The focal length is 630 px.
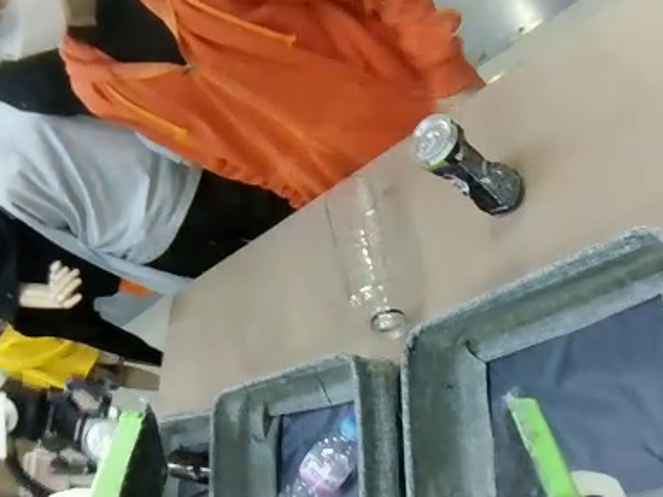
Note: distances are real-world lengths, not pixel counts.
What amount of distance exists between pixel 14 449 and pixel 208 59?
1.895ft

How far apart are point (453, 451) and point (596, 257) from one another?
0.237m

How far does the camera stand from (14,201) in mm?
1193

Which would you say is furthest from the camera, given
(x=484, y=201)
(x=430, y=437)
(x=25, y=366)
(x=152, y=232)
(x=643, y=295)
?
(x=25, y=366)

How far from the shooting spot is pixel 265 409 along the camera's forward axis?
867mm

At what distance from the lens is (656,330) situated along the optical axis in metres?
0.488

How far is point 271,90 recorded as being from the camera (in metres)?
0.873

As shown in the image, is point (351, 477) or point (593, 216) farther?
point (351, 477)

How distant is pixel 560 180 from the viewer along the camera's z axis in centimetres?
62.9

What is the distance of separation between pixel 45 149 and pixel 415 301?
86.1 centimetres

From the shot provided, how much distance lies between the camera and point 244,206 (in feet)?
4.814

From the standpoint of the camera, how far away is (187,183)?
1341 mm

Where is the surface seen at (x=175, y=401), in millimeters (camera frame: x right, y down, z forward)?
(-305, 299, 1178)

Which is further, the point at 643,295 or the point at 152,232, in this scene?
the point at 152,232

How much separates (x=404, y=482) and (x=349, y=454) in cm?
12.3

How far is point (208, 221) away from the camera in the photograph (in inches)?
55.01

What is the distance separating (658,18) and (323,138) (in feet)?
1.658

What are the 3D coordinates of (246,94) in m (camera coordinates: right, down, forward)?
(-0.121, -0.221, 0.871)

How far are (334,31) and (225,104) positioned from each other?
193mm

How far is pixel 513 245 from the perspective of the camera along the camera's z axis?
0.651m

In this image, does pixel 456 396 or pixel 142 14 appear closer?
pixel 456 396

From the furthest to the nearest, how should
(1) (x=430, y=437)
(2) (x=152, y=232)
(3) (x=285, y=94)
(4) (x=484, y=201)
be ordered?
1. (2) (x=152, y=232)
2. (3) (x=285, y=94)
3. (4) (x=484, y=201)
4. (1) (x=430, y=437)

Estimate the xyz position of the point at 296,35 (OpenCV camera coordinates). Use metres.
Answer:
(-0.047, -0.291, 0.822)
